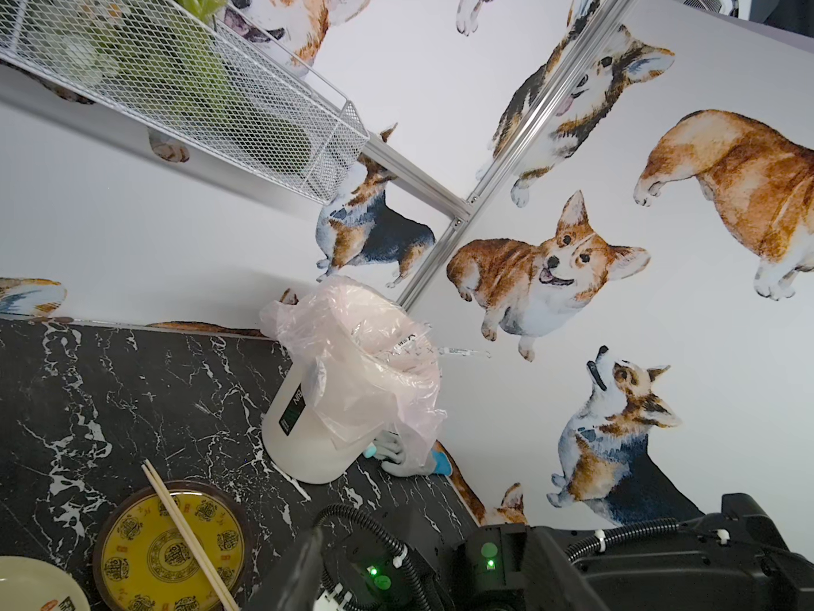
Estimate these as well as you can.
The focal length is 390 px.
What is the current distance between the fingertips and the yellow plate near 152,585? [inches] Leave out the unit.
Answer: 17.0
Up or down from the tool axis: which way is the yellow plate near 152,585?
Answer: down
